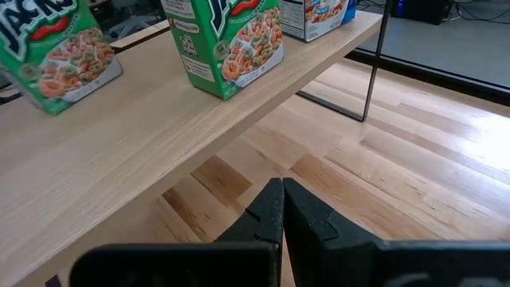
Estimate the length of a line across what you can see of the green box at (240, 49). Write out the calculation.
True size ≈ 8.9 cm
Endpoints: (178, 49), (283, 49)
Size in pixels = 283 − 178 = 105 px
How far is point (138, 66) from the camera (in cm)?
27.3
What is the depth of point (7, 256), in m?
0.136
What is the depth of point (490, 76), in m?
1.678
